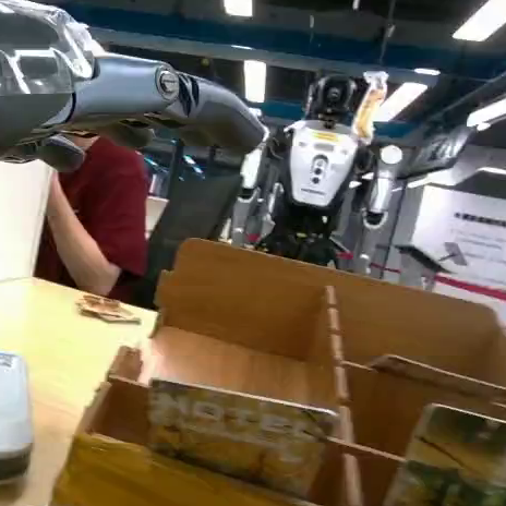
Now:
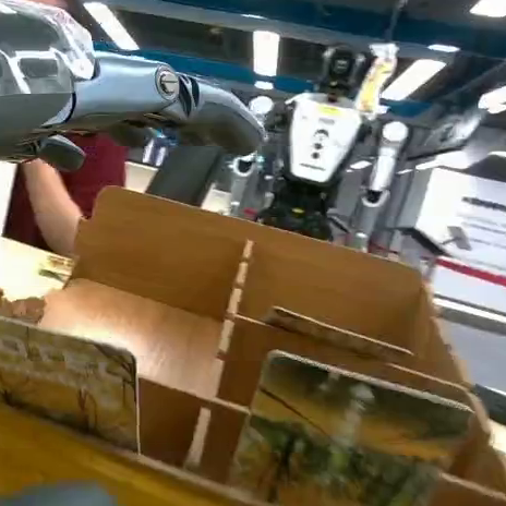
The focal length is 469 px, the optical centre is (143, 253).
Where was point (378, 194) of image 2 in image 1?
[379, 216]
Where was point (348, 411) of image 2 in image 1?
[502, 456]
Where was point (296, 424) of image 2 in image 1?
[452, 469]
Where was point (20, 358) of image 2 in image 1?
[211, 421]
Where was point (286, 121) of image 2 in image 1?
[284, 148]
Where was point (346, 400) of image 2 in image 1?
[501, 446]
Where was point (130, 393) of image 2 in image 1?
[319, 449]
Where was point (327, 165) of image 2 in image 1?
[327, 189]
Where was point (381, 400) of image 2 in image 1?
out of view
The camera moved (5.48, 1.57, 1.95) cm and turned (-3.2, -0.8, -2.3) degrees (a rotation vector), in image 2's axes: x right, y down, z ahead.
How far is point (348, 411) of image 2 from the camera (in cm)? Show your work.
Match in image 1: (502, 456)
Lens distortion: too large to triangulate
Depth by eye: about 11.9 cm
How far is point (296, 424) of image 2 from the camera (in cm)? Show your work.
Match in image 1: (452, 469)
Lens distortion: small
Corrected for the turn = (452, 469) rotated by (3.2, 0.8, 2.3) degrees = (445, 452)
Parallax in x = 445 - 296 = 149 px
Pixels from centre = 445 - 143 = 302 px
Depth = (focal length * move right - pixels from centre * move ahead) / parallax = (469 * 5.48 - 302 * 1.95) / 149 = (2570.12 - 588.9) / 149 = 1981.22 / 149 = 13.3 cm
